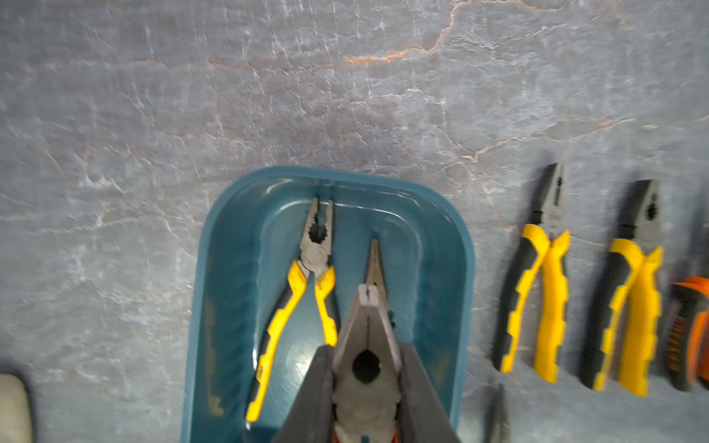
How much distance lies between the spot at pixel (240, 91) and the spot at pixel (544, 190), point to point, in centimetres?
26.7
Where in the image can you see the storage box?
(229, 287)
What's the distance between the spot at pixel (208, 126) and the spot at pixel (165, 278), in centimetres?
12.4
